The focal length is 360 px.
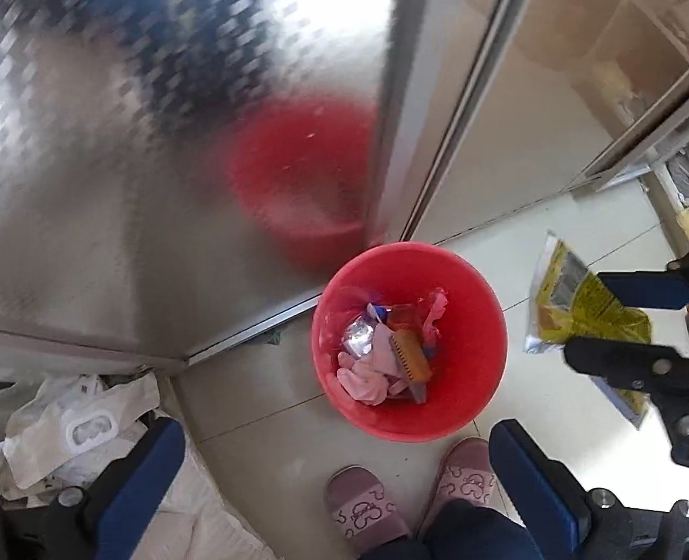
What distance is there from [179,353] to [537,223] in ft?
2.25

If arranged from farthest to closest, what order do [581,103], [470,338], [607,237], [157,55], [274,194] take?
[607,237] > [470,338] > [581,103] > [274,194] > [157,55]

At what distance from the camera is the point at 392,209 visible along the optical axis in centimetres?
30.5

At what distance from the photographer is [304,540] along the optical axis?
0.49 metres

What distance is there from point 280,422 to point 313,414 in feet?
0.18

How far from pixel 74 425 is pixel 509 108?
20.63 inches

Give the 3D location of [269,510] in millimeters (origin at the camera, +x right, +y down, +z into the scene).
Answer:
(-125, 384, 502)

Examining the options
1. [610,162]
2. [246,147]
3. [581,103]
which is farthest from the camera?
[610,162]

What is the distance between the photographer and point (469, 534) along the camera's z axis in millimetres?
377

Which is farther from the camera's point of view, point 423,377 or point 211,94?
point 423,377

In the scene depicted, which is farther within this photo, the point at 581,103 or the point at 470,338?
the point at 470,338

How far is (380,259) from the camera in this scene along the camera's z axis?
15.52 inches

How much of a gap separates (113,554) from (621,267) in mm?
892

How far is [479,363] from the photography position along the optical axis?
1.288ft

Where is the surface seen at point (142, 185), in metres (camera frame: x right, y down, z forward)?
(-0.098, -0.048, 0.151)

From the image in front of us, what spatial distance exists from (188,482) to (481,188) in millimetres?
538

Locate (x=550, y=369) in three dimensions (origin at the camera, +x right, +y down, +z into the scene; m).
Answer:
(0.385, 0.157, 0.573)

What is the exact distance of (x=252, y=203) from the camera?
22.2 cm

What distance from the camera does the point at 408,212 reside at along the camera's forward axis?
37.7cm

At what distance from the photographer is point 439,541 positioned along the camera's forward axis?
15.95 inches

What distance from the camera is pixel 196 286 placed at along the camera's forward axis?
29.9 centimetres

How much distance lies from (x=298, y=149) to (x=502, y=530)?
49.1 centimetres

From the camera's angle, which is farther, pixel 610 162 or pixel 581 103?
pixel 610 162
